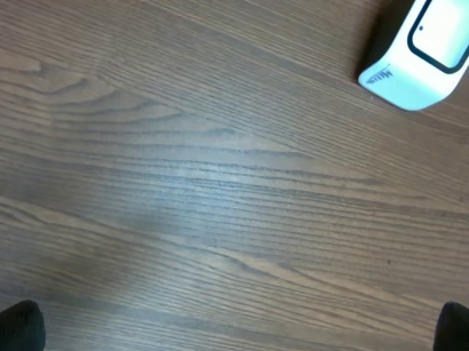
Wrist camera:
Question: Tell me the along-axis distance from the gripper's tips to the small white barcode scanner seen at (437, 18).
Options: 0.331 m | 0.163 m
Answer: 0.331 m

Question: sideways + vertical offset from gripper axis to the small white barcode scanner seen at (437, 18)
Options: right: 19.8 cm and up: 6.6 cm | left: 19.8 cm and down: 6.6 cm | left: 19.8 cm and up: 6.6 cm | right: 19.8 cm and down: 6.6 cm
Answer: right: 19.8 cm and up: 6.6 cm

